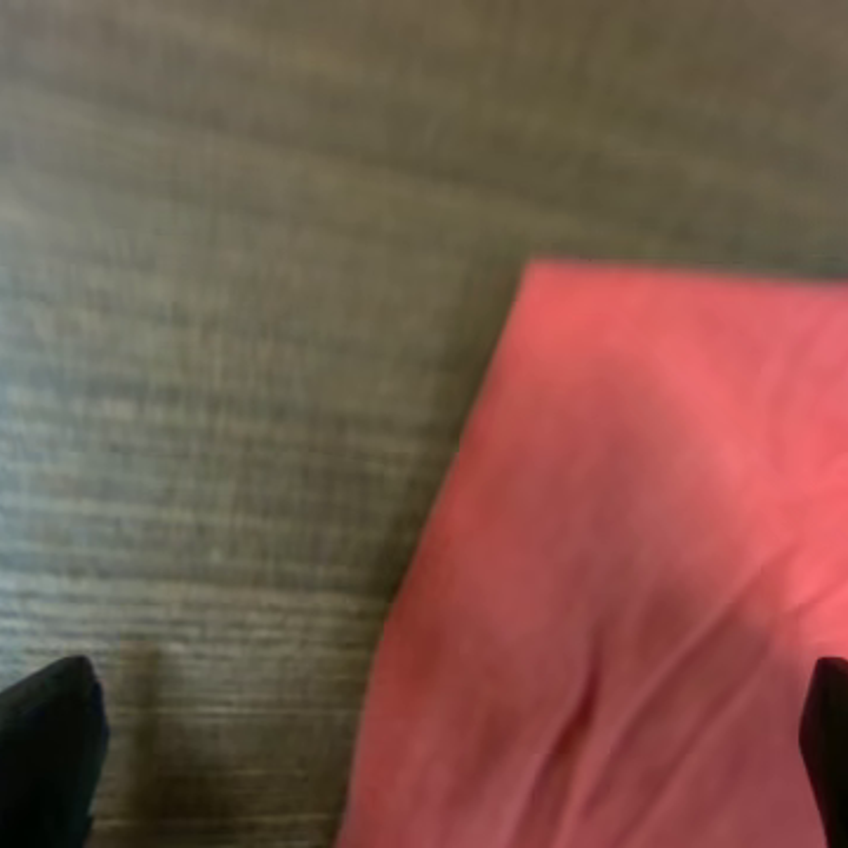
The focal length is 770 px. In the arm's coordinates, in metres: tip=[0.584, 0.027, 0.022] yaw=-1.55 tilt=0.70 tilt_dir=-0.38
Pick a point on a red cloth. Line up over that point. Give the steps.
Red cloth: at (776, 481)
Going straight down, the gripper lands at: (394, 664)
Gap right in the image ~ 0.078 m
Gap up in the image ~ 0.032 m
Image right, in the arm's axes = (cos(yaw), sin(yaw)) = (cos(-1.55), sin(-1.55)) = (0.021, -1.000)
Image up, in the arm's axes = (-sin(yaw), cos(yaw)) = (1.000, 0.021)
Move = gap right * image right + gap up * image up = 0.078 * (0.021, -1.000) + 0.032 * (1.000, 0.021) = (0.034, -0.077) m
New position = tip + move = (0.584, 0.027) + (0.034, -0.077) = (0.618, -0.050) m
Distance to move = sqrt(0.034**2 + (-0.077)**2) = 0.084 m
Lined up before the move (within 0.02 m)? 0.084 >= 0.02, so no
